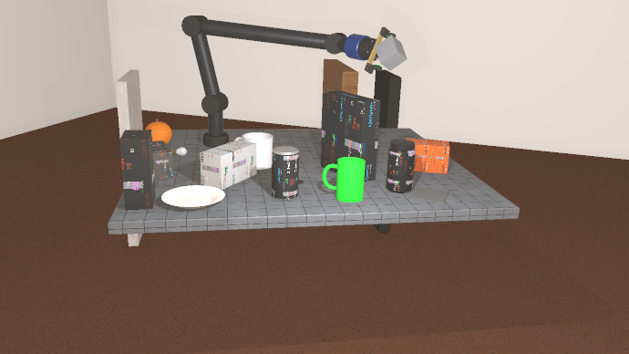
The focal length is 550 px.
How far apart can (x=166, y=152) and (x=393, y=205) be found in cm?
60.9

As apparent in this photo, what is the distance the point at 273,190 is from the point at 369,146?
0.986 ft

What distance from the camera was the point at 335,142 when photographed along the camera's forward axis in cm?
154.1

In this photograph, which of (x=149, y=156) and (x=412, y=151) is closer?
(x=149, y=156)

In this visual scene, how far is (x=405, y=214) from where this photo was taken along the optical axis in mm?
1298

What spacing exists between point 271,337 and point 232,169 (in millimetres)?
803

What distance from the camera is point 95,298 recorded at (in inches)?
85.74

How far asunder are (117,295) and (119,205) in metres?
1.064

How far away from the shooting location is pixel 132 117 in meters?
2.520

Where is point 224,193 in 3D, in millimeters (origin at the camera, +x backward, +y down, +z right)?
(-1329, 41, -216)

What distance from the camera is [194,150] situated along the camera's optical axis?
1.744m

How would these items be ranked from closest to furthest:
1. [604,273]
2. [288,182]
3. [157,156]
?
[288,182] → [157,156] → [604,273]

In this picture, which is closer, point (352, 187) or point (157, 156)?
point (352, 187)

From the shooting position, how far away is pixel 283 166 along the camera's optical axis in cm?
131.2

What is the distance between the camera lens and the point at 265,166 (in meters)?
1.578

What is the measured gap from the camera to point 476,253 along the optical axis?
2652 mm

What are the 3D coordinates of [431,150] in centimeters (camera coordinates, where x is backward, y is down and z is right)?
(-157.1, -7.8, 33.9)
